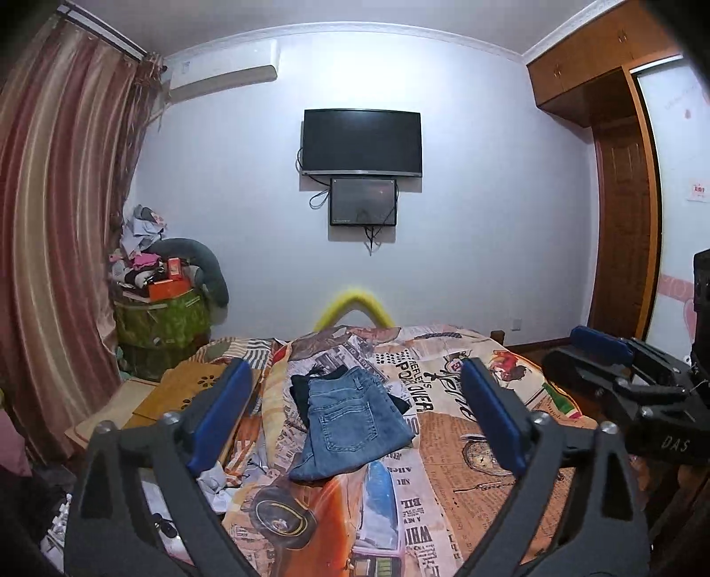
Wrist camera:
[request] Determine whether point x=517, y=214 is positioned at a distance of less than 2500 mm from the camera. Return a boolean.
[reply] True
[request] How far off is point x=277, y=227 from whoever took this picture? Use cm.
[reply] 162.3
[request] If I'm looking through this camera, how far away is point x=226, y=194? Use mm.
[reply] 1550
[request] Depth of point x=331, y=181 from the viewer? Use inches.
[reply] 60.1
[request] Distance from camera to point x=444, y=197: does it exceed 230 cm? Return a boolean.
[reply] False
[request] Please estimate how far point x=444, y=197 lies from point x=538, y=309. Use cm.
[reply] 122.7
